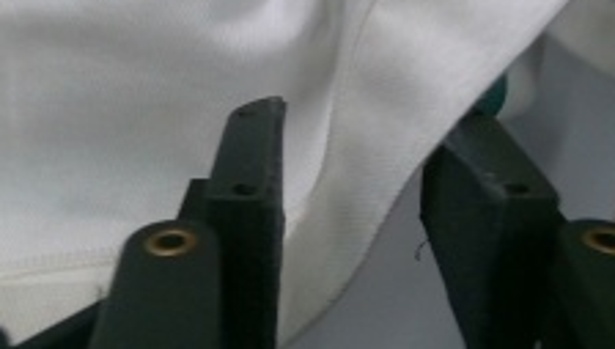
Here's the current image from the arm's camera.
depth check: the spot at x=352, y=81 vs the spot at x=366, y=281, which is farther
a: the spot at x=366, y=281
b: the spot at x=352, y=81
a
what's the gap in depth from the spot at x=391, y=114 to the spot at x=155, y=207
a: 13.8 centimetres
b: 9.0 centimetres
b
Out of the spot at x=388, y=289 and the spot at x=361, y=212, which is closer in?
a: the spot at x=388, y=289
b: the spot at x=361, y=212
b
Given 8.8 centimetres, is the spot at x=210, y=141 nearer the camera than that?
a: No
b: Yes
a
